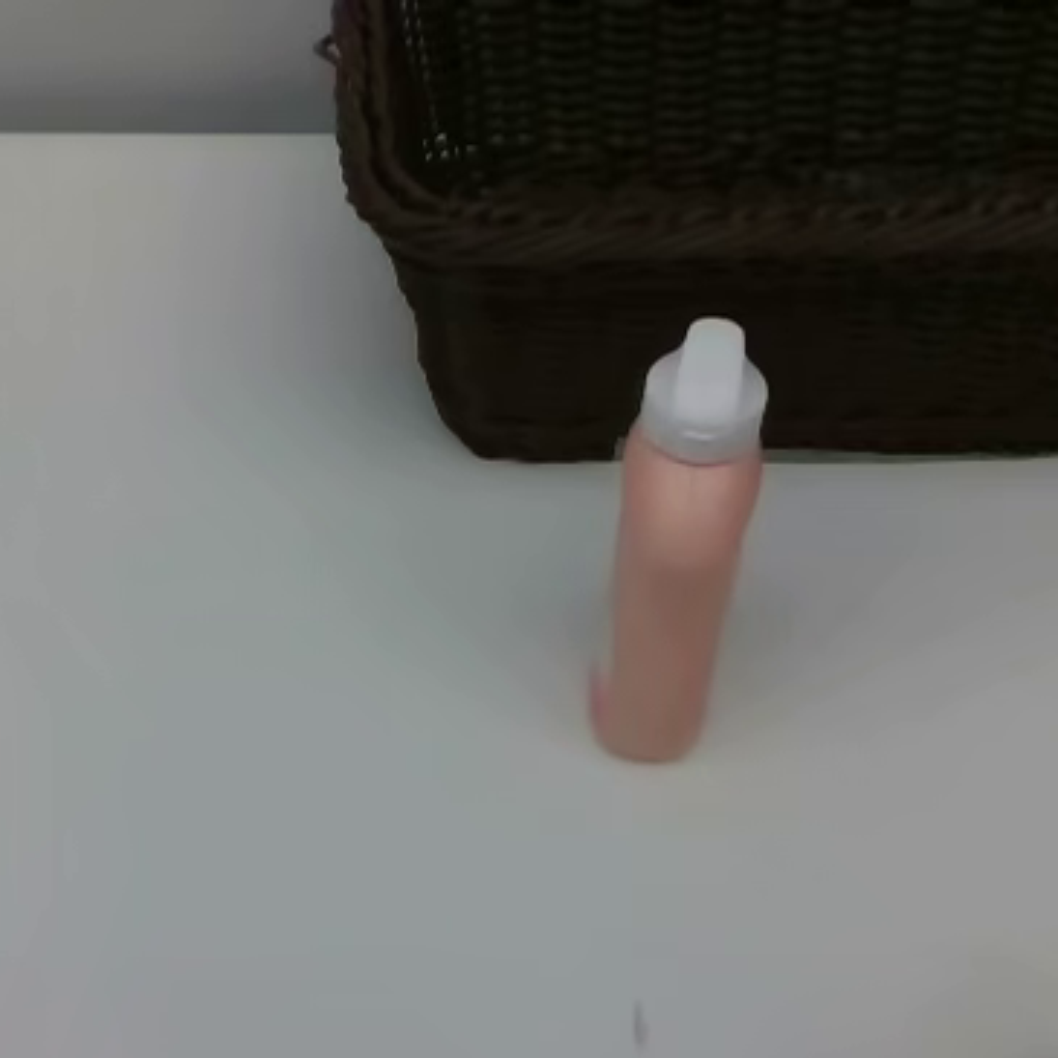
[request] Say how far the dark basket at <818, 233> is from the pink bottle at <682, 549>. Tell me briefly.
[reply] The distance is about 11.1 cm.
[request] How wide must the gripper open to fit around the pink bottle at <682, 549>? Tell me briefly.
[reply] That'd be about 2.8 cm.
[request] depth of the dark basket at <818, 233>
Tell me briefly.
[reply] That's 45.9 cm.
